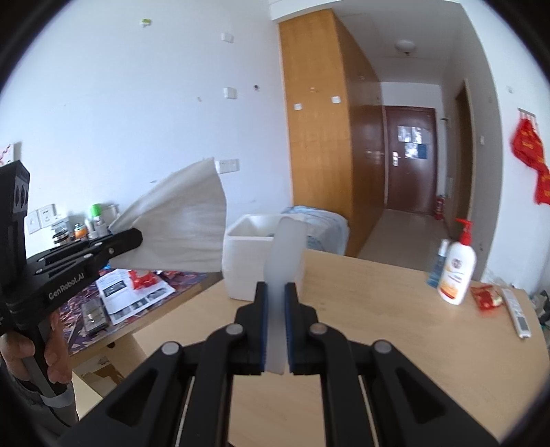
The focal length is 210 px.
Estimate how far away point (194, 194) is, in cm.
16.1
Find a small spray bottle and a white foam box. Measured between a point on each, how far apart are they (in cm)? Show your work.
Small spray bottle: at (434, 278), depth ≈ 41.9 cm
White foam box: at (247, 241), depth ≈ 41.1 cm
Gap in the image plane ≈ 47.3 cm
Depth gap = 41.9 - 41.1 = 0.8 cm
Total distance = sqrt(gap in the image plane^2 + depth gap^2) = sqrt(47.3^2 + 0.8^2) = 47.3 cm
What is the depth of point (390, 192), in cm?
353.6
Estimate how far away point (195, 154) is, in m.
1.099
